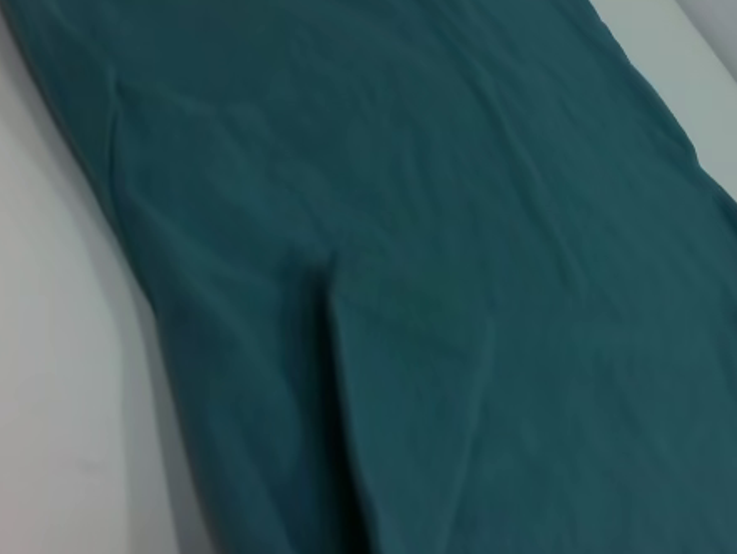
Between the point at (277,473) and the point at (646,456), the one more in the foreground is the point at (277,473).
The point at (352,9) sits 47.6 centimetres from the camera.
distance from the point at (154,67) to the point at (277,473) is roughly 14.7 centimetres
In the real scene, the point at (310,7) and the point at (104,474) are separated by 27.9 centimetres, point to point.
